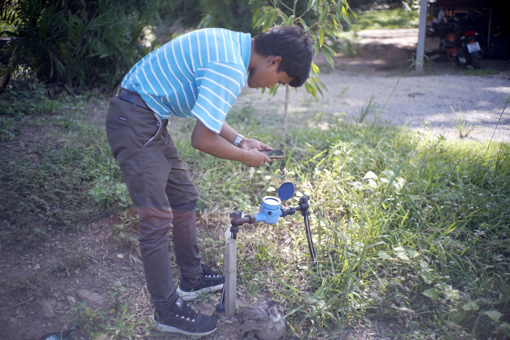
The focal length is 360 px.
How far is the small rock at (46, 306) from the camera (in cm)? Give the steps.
Edge pixels: (34, 303), (56, 303)
Physical size ~ 12.9 cm
Size in pixels = 56 - 34 = 22 px
Depth = focal length * physical size / size in pixels = 360 * 12.9 / 22 = 211.1 cm
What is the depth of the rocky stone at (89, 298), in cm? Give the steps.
Edge pixels: (78, 291), (103, 303)
Physical size ~ 16.7 cm
Size in pixels = sqrt((103 - 78)**2 + (303 - 291)**2) = 28 px
Depth = focal length * physical size / size in pixels = 360 * 16.7 / 28 = 214.7 cm
